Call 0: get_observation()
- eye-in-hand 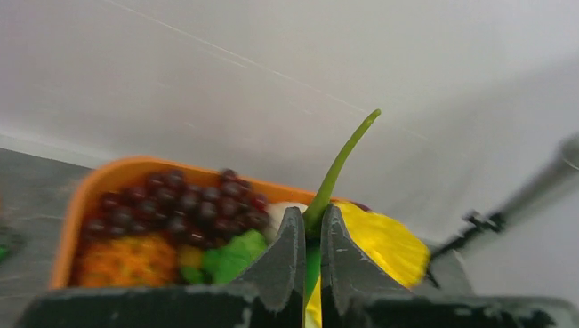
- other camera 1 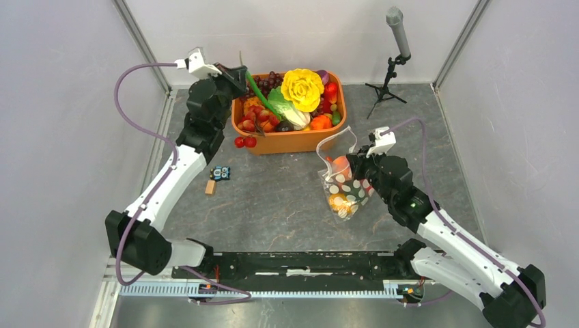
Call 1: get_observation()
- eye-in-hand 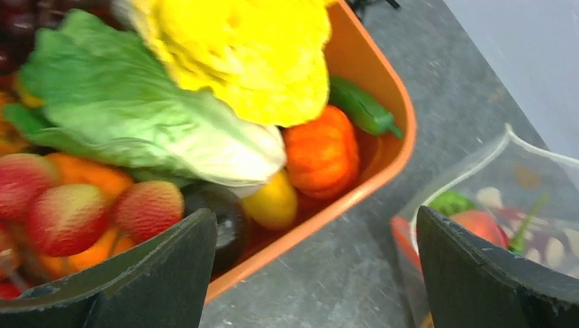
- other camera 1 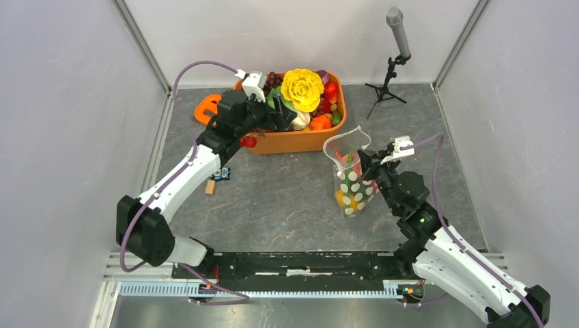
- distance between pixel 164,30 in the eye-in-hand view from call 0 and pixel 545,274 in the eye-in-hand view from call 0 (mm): 823
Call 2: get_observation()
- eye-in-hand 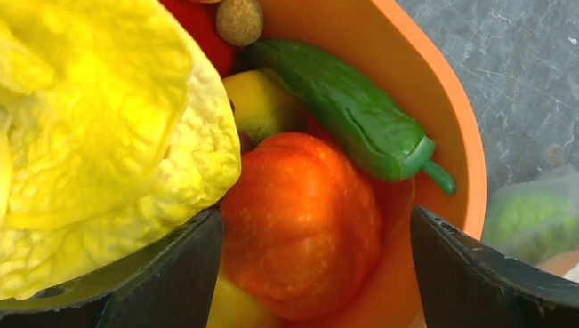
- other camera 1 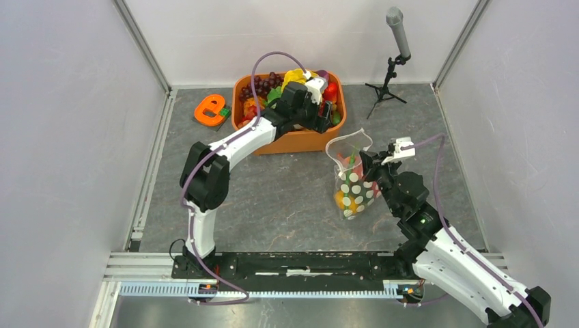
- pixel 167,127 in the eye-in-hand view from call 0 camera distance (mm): 557
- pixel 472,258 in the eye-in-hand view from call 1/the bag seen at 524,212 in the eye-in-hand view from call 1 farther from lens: bag seen at 524,212 in the eye-in-hand view from call 1
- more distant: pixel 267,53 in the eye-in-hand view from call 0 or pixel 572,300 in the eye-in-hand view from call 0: pixel 572,300 in the eye-in-hand view from call 0
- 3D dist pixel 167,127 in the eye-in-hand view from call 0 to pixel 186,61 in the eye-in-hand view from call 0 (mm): 117
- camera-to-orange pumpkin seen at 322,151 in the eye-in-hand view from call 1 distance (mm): 310
